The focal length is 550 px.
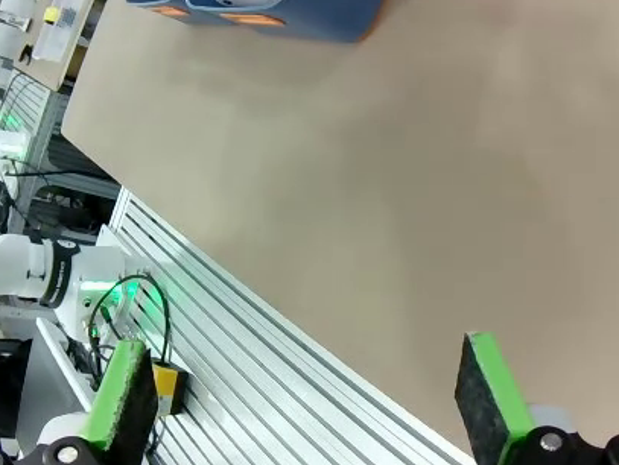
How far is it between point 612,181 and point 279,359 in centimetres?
48.3

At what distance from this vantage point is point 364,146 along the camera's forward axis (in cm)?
43.9

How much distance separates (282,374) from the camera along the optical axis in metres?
0.670

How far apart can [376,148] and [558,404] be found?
236mm

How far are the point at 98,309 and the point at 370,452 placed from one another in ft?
2.031

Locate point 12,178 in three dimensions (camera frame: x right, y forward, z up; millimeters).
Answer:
(-1134, 1905, 199)

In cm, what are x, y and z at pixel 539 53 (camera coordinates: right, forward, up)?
(15.6, 33.8, 11.8)

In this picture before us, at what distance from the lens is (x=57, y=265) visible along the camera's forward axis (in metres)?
0.945

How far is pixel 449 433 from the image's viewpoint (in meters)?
0.339

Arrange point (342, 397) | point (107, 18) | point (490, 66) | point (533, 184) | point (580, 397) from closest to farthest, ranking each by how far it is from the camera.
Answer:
point (580, 397) < point (533, 184) < point (490, 66) < point (342, 397) < point (107, 18)

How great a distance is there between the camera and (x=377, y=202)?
418 millimetres

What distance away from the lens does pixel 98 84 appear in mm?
924

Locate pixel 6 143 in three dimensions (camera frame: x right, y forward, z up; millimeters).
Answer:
(-1143, 1860, 329)

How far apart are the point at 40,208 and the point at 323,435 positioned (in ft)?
7.252

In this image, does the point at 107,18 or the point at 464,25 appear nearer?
the point at 464,25

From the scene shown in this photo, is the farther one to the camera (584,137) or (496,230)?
(496,230)

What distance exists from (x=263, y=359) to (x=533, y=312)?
44.5cm

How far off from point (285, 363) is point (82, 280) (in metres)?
0.484

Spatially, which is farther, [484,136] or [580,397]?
[484,136]

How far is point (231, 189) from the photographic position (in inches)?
22.04

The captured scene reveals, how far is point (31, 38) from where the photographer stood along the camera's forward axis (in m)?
2.197

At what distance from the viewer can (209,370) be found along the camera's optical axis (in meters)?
0.778

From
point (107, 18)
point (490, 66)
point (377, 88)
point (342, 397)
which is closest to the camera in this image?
point (490, 66)
